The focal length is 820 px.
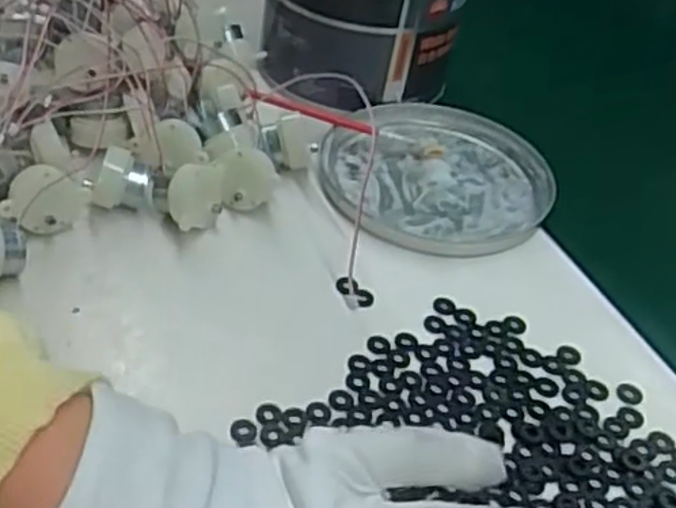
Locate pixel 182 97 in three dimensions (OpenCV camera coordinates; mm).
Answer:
(-93, -94, 483)

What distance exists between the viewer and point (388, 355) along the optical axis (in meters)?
0.38

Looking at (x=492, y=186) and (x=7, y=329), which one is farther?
(x=492, y=186)

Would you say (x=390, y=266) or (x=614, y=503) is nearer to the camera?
(x=614, y=503)

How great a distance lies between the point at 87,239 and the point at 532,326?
220 millimetres

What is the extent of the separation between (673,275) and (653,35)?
0.66 meters

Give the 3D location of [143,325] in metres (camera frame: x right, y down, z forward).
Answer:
(-0.087, 0.032, 0.364)

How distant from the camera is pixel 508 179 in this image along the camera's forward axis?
1.623 feet

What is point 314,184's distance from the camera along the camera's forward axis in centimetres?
46.7

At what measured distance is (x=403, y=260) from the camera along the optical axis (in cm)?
42.9

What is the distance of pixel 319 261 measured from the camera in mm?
418

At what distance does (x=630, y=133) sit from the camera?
1866mm

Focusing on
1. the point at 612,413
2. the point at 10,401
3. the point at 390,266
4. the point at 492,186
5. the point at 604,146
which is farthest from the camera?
the point at 604,146

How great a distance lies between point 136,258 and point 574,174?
68.42 inches

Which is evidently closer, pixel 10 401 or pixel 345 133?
pixel 10 401

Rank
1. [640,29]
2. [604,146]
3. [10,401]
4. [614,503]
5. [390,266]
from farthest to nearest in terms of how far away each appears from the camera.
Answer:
[604,146]
[640,29]
[390,266]
[614,503]
[10,401]

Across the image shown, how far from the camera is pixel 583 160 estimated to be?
1.97 m

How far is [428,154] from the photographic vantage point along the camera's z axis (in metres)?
0.50

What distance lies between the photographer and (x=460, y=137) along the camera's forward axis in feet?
1.70

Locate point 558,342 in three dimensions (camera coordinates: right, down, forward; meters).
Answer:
(0.102, 0.041, 0.397)

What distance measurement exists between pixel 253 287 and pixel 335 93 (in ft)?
0.55

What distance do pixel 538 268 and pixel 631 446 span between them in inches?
4.13

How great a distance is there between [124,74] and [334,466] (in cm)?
25.5
